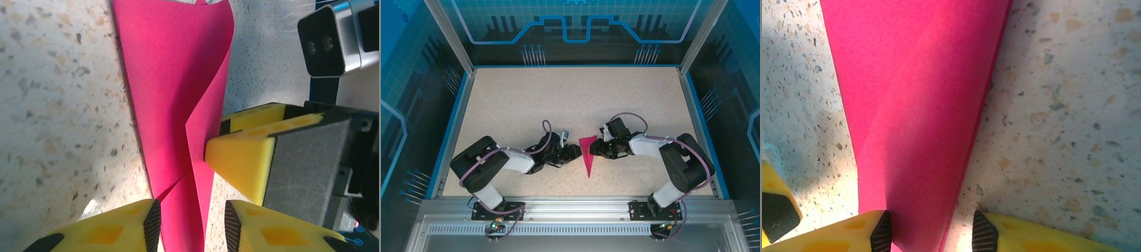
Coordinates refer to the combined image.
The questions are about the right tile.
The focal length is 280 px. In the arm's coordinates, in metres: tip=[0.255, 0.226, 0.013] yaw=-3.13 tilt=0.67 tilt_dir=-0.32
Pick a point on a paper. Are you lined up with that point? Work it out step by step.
Paper: pixel (922, 87)
Going straight down, the gripper lands at: (936, 222)
Error right in the image ~ -0.004 m
Error up in the image ~ 0.045 m
Image right, in the arm's axes = (cos(yaw), sin(yaw)) = (cos(-3.13), sin(-3.13)) = (-1.000, -0.012)
Image up, in the arm's axes = (-sin(yaw), cos(yaw)) = (0.012, -1.000)
Move = error right * image right + error up * image up = -0.004 * (-1.000, -0.012) + 0.045 * (0.012, -1.000) = (0.005, -0.045) m
New position = tip + move = (0.255, 0.226) + (0.005, -0.045) = (0.260, 0.181) m
Length of the move = sqrt(0.005**2 + (-0.045)**2) = 0.045 m
Lined up (within 0.02 m)? 0.045 >= 0.02, so no
